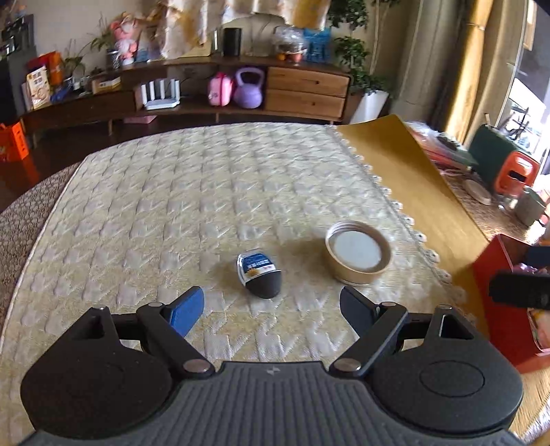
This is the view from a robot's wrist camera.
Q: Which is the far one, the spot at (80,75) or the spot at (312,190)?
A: The spot at (80,75) is farther.
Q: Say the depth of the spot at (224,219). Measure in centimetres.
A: Looks like 31.3 centimetres.
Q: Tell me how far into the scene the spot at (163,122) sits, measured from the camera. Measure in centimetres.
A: Estimated at 163.3 centimetres.
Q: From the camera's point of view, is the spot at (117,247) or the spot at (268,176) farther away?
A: Farther: the spot at (268,176)
